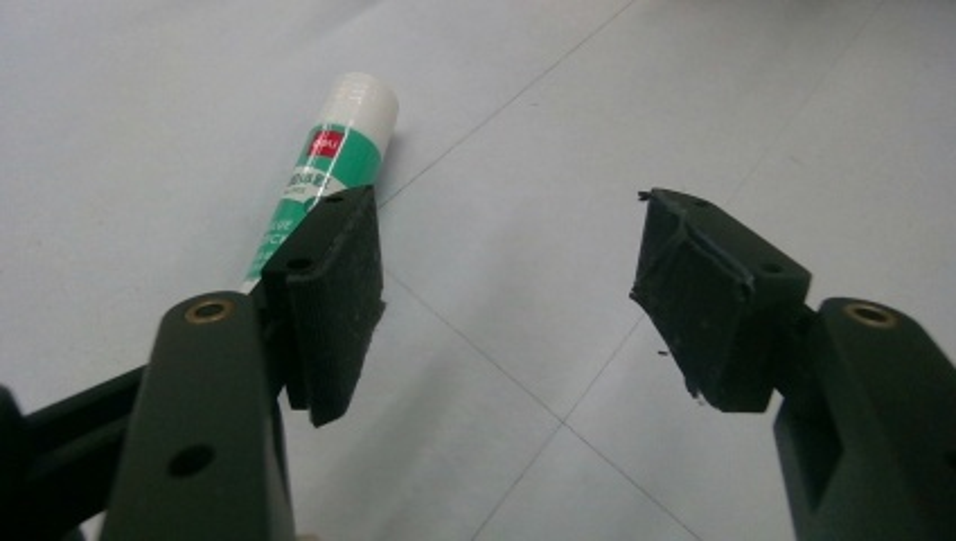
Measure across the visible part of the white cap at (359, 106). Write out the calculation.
Actual size ~ 2.2 cm
Opposite edges: (333, 91), (392, 125)
Apparent size = sqrt((392 - 333)**2 + (125 - 91)**2) = 68 px
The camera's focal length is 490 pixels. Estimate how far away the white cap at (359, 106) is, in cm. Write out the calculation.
Distance = focal length * actual size / apparent size = 490 * 2.2 / 68 = 15.9 cm
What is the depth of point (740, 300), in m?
0.077
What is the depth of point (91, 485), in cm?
6.3
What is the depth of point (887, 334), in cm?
6.9
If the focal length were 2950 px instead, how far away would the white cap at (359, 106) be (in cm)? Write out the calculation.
Distance = focal length * actual size / apparent size = 2950 * 2.2 / 68 = 95.4 cm
